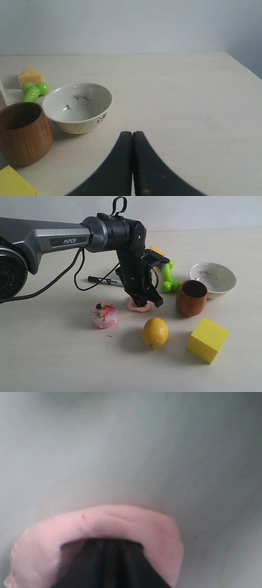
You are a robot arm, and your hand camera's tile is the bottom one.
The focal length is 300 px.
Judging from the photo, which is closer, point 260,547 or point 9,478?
point 9,478

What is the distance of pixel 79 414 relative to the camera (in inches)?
4.11

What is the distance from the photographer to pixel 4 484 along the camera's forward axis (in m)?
0.107

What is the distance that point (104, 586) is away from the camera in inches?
3.17

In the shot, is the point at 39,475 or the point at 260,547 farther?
the point at 260,547

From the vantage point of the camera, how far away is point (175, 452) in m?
0.114

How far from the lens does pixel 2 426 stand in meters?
0.101

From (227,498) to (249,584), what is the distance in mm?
41

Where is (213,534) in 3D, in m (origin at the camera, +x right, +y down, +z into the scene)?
(0.034, 0.018, 0.126)

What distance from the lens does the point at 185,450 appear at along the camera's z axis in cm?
11.4

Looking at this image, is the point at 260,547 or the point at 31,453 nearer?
the point at 31,453

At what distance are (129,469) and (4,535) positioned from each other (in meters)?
0.054

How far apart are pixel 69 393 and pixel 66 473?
29 millimetres

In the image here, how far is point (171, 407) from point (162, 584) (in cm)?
6.2

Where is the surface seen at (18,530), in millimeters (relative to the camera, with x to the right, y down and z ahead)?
(-43, 15, 112)

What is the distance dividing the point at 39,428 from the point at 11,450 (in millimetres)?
13

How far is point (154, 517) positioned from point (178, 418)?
38mm

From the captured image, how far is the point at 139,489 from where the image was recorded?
0.116 meters

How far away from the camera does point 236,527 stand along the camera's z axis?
0.416 ft

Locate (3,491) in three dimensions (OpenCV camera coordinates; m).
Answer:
(-0.047, 0.001, 0.107)

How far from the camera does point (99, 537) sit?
111mm
